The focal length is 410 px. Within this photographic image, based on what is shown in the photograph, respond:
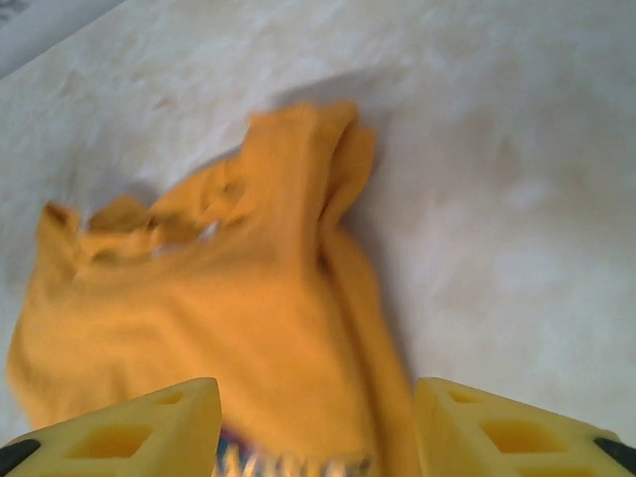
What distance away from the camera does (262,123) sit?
0.688ft

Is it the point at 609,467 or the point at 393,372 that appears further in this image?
the point at 393,372

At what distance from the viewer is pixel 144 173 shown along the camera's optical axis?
30.5 centimetres

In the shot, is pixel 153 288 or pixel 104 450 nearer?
pixel 104 450

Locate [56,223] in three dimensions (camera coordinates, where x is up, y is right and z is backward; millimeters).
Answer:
(10, -176, -268)

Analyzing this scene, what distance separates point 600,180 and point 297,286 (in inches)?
4.89

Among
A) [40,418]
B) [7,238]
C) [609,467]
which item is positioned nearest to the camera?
[609,467]

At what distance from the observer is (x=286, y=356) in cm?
17.1

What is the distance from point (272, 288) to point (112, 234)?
0.450 ft

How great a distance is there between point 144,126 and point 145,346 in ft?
0.595

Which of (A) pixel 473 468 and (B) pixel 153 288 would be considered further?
(B) pixel 153 288

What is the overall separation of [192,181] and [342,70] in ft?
0.367

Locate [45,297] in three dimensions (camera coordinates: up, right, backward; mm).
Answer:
(-37, -171, -249)

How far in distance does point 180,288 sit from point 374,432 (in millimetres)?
114

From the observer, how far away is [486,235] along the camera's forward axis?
0.172m

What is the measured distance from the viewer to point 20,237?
402 mm

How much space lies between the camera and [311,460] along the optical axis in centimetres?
16.4

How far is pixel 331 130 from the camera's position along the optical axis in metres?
0.183

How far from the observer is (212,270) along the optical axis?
7.64 inches

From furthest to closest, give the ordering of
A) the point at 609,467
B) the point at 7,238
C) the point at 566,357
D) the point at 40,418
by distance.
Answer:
the point at 7,238 → the point at 40,418 → the point at 566,357 → the point at 609,467

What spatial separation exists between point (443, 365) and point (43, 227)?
269 mm

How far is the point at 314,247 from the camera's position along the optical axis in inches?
6.87

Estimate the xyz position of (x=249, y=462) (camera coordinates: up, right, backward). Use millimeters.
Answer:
(-101, -31, -179)
